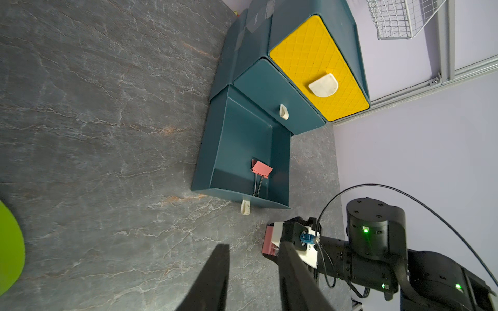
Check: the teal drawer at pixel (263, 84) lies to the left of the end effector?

no

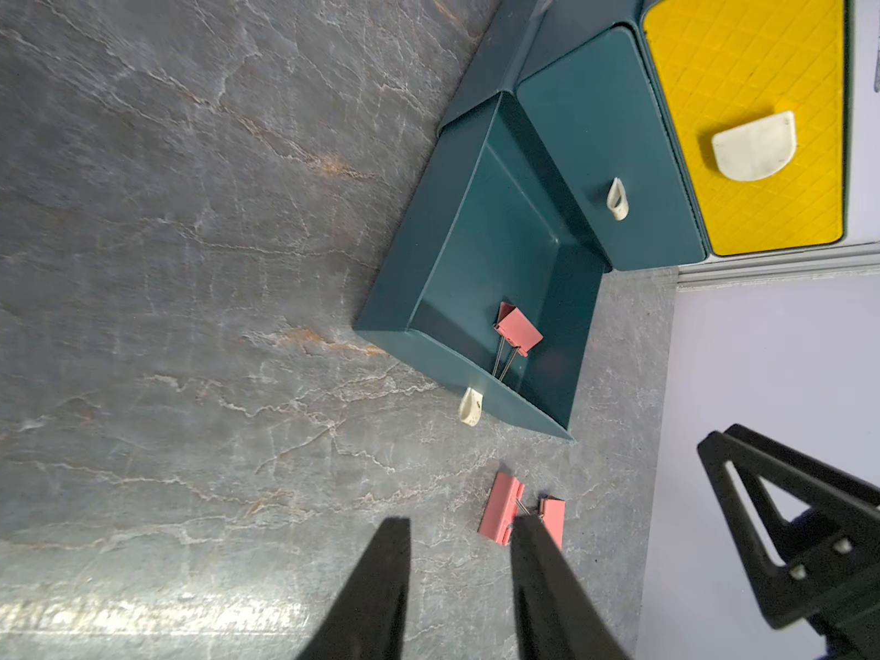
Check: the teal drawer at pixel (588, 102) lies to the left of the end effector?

no

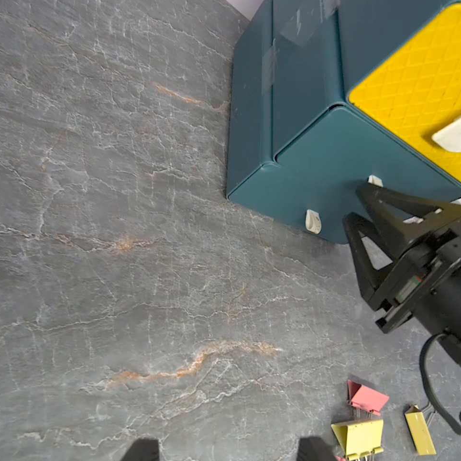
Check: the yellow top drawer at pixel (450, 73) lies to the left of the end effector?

no

